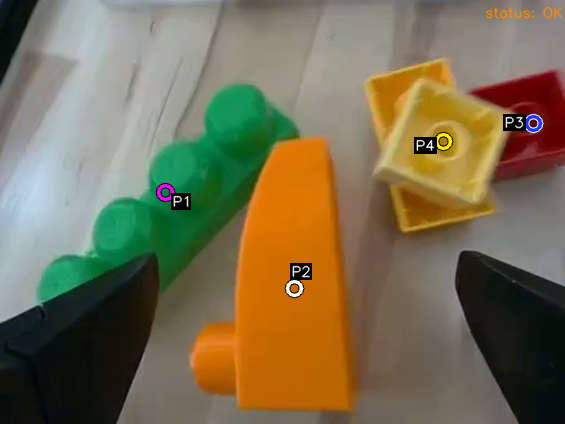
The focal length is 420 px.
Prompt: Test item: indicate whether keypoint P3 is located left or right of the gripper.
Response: right

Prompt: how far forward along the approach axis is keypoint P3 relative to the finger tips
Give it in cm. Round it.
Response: 5 cm

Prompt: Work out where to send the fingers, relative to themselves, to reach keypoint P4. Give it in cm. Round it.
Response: 4 cm to the right, 3 cm up, 3 cm forward

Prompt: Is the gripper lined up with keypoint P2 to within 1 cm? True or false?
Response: false

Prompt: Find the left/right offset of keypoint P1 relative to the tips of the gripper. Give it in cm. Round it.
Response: 5 cm to the left

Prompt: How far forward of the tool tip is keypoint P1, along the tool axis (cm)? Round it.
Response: 5 cm

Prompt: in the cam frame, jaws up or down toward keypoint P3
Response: up

